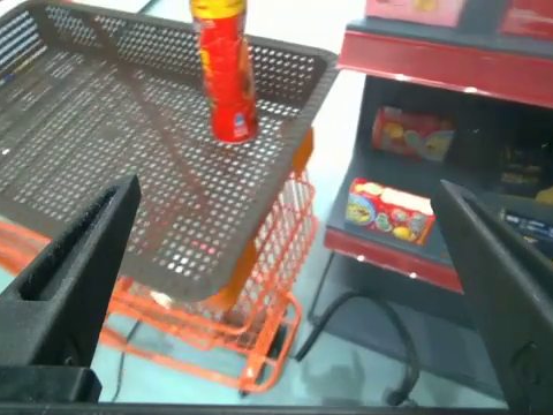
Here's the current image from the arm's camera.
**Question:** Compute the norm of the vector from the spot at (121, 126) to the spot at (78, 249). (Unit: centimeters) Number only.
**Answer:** 47

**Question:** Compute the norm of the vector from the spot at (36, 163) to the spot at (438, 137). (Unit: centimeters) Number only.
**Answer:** 67

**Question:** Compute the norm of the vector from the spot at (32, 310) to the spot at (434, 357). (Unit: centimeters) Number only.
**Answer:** 102

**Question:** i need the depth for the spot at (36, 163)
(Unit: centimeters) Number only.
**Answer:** 48

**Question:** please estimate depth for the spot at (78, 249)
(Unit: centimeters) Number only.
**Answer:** 9

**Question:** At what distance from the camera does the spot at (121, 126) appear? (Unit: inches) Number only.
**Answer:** 20

